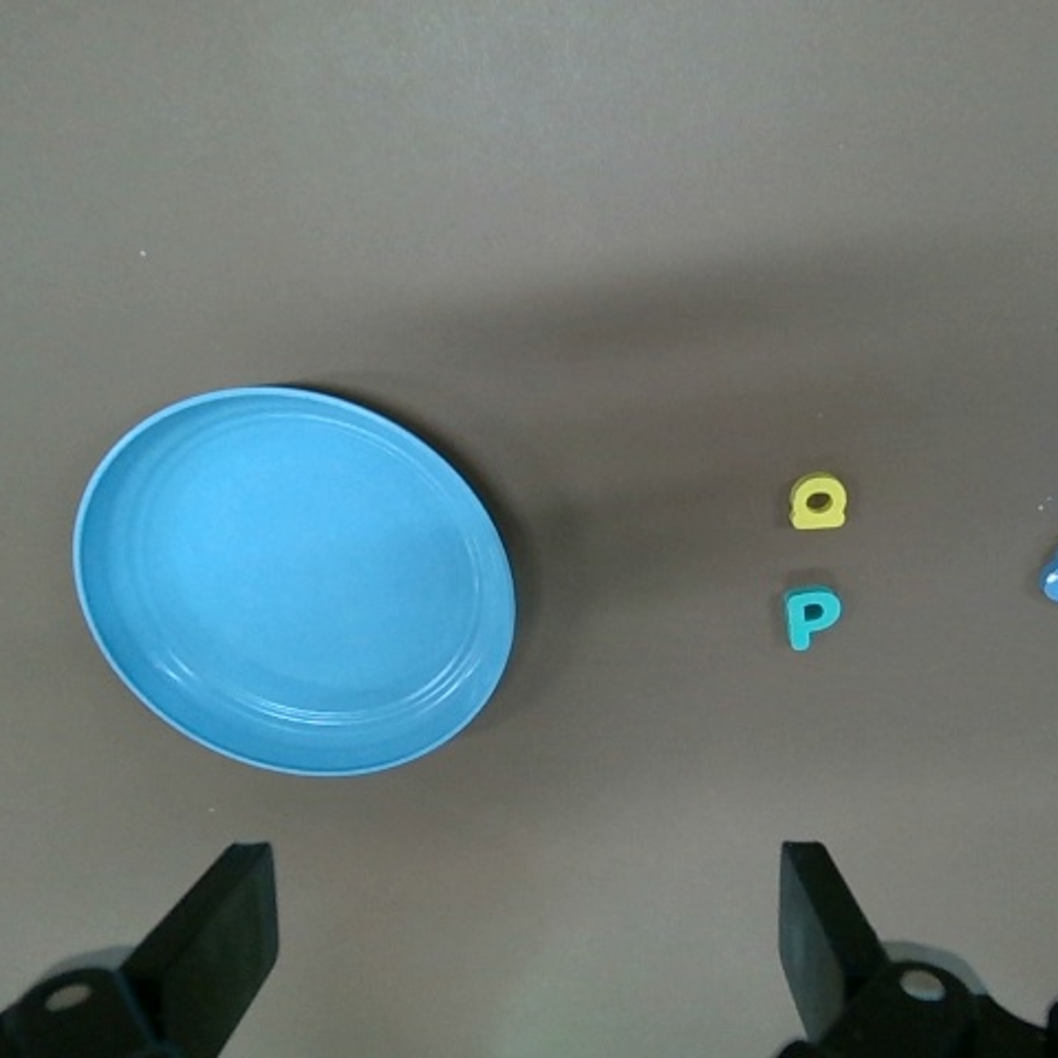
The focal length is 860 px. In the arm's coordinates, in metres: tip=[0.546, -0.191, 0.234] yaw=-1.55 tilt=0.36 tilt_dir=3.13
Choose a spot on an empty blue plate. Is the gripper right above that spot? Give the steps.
Empty blue plate: pixel (296, 580)
Going straight down, the gripper lands at: (565, 447)
Gap right in the image ≈ -0.128 m
Gap up in the image ≈ -0.062 m
Image right, in the arm's axes = (cos(yaw), sin(yaw)) = (cos(-1.55), sin(-1.55)) = (0.021, -1.000)
Image up, in the arm's axes = (-sin(yaw), cos(yaw)) = (1.000, 0.021)
Move = gap right × image right + gap up × image up = -0.128 × (0.021, -1.000) + (-0.062) × (1.000, 0.021) = (-0.065, 0.127) m
Target = tip + move = (0.546, -0.191) + (-0.065, 0.127) = (0.481, -0.064) m
Distance to move = √((-0.065)² + 0.127²) = 0.143 m
Lined up (within 0.02 m)? 0.143 ≥ 0.02, so no
